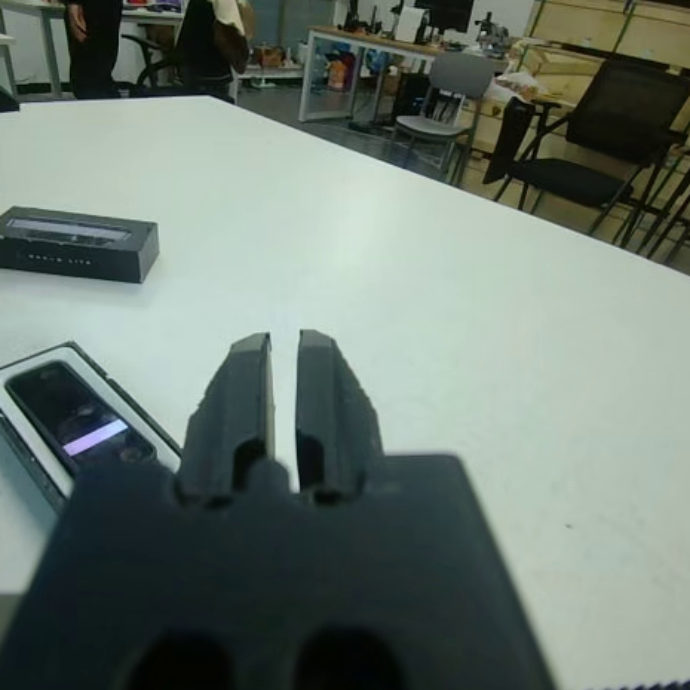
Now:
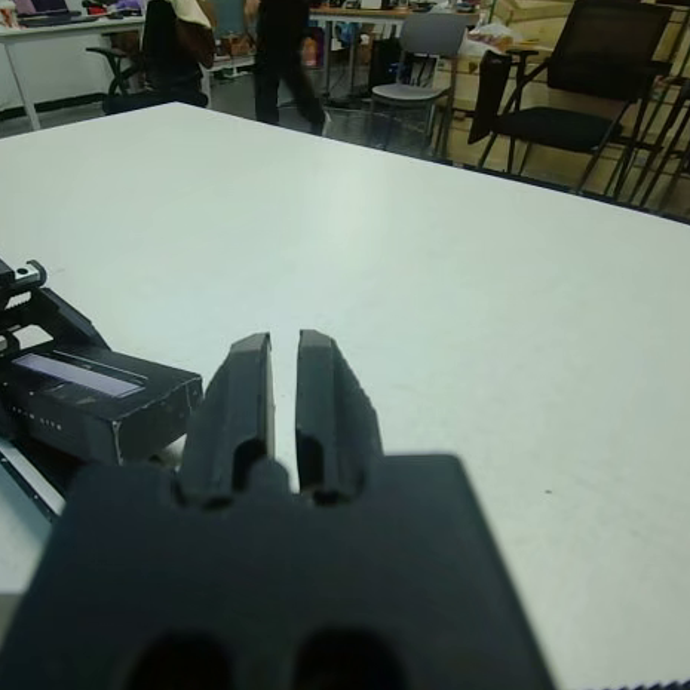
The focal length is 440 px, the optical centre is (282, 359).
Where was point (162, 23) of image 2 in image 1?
[200, 21]
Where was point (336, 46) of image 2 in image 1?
[364, 73]
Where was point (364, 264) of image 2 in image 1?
[382, 275]
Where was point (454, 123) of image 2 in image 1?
[471, 163]
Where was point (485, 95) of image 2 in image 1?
[505, 140]
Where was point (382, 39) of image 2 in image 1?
[410, 72]
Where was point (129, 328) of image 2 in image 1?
[137, 303]
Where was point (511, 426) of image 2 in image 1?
[521, 454]
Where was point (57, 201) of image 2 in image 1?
[76, 170]
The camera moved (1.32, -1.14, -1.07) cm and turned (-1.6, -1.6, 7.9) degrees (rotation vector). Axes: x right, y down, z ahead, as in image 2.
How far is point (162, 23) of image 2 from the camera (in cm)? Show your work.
Match in image 1: (200, 21)
Lens distortion: small
Without the rotation = (200, 21) rotated by (1.6, 1.6, -7.9) degrees = (164, 17)
Disparity in y = 17 - 23 = -6 px, too small to triangulate
Estimated depth ~ 195.2 cm
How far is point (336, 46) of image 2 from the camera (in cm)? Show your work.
Match in image 1: (364, 73)
Lens distortion: small
Without the rotation = (364, 73) rotated by (1.6, 1.6, -7.9) degrees = (336, 44)
Disparity in y = 44 - 46 = -2 px, too small to triangulate
Estimated depth ~ 381.7 cm
